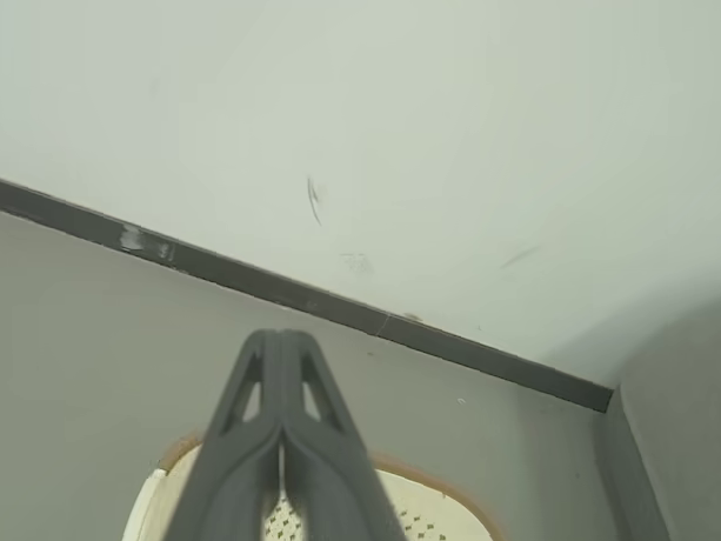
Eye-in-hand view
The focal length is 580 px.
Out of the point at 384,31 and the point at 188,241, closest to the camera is the point at 384,31.
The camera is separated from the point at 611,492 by 30 inches.
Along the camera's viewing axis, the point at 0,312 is 23 inches out.
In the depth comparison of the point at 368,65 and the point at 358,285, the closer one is the point at 368,65.
